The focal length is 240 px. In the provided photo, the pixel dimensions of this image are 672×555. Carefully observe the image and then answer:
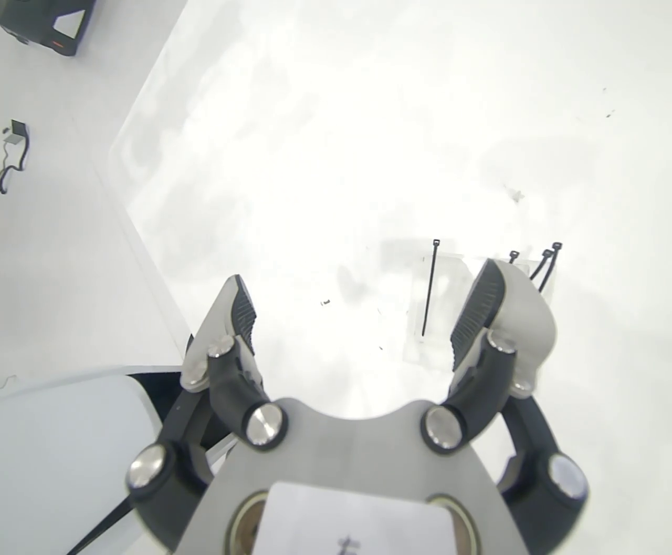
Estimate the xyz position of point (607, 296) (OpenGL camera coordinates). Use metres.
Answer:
(0.190, -0.028, -0.178)

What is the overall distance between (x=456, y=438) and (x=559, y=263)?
198 mm

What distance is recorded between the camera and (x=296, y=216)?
0.276m

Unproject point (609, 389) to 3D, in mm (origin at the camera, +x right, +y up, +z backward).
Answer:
(192, -98, -177)

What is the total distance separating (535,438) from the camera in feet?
0.222

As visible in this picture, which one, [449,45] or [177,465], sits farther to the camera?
[449,45]

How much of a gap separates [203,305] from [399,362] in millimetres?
283

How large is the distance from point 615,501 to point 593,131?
11.14 inches

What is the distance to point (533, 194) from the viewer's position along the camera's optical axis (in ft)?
0.637

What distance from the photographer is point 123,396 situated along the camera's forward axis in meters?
0.325

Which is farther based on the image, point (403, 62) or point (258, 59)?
point (258, 59)

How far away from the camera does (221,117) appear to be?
315 mm

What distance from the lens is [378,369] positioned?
0.790ft

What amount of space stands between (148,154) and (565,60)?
1.738 feet

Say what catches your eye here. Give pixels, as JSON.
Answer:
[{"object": "black box", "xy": [44, 23]}]

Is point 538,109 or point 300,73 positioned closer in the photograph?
point 538,109

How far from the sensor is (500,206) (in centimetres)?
20.2

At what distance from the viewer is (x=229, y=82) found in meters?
0.309
